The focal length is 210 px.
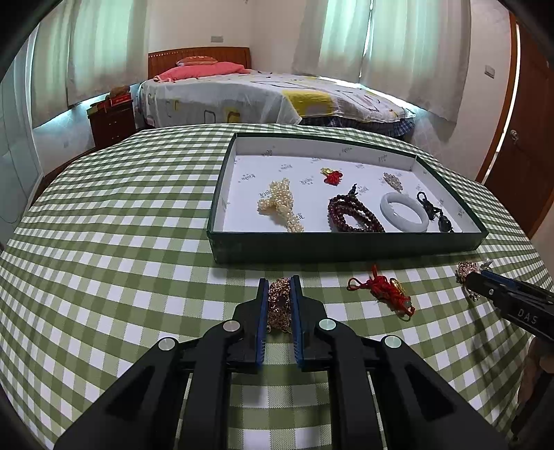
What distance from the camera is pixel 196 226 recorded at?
0.191m

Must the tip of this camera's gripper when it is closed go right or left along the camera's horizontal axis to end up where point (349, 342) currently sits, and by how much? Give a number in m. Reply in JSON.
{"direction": "right", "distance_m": 0.025}

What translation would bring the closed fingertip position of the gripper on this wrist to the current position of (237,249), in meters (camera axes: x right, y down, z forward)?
(-0.030, -0.022, 0.019)

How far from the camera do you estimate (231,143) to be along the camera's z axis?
0.261 m

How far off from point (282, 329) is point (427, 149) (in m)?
1.913

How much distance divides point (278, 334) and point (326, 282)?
57mm

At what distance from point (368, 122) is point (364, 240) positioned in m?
0.962

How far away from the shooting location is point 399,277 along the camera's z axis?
16.8 cm

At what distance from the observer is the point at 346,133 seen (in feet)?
1.667

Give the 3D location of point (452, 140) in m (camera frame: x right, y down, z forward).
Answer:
(1.387, -0.731, 1.168)

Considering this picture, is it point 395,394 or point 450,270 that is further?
point 450,270

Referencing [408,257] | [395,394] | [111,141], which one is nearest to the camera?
[395,394]

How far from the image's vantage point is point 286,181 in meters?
0.221

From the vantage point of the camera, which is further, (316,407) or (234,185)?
(234,185)

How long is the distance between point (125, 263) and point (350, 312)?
190 mm

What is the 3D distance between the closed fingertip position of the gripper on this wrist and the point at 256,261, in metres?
0.039

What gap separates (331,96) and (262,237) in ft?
2.316

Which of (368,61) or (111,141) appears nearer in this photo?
(368,61)

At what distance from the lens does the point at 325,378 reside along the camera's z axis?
10.6cm

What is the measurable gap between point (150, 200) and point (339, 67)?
2015 mm

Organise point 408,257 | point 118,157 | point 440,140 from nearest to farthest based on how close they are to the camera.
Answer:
point 408,257 → point 118,157 → point 440,140

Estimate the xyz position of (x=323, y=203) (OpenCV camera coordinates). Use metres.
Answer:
(0.049, -0.031, 0.232)

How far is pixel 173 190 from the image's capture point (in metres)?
0.231

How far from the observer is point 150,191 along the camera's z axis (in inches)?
8.94

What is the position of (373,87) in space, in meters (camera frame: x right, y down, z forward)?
(0.795, -1.225, 1.375)

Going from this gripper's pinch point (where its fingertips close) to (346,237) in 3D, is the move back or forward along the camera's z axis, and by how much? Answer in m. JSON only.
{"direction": "forward", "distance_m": 0.019}
